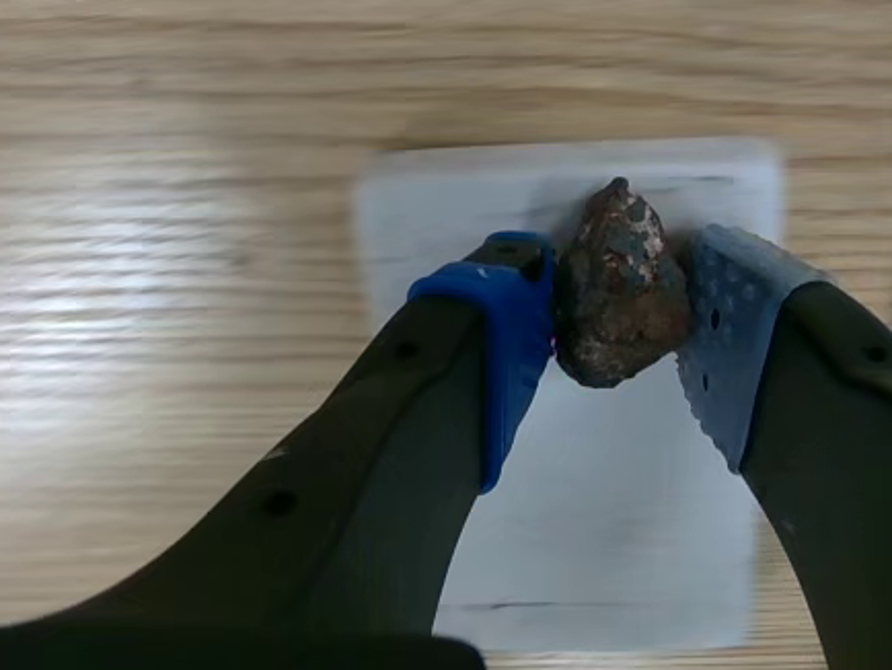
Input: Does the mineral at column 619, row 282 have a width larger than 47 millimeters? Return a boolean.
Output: False
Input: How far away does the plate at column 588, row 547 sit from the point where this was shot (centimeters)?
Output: 13.8
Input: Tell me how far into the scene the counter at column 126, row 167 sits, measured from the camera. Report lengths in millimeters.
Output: 124
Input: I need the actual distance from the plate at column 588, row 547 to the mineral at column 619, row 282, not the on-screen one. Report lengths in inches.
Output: 2.0
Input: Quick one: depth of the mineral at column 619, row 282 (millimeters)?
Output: 119
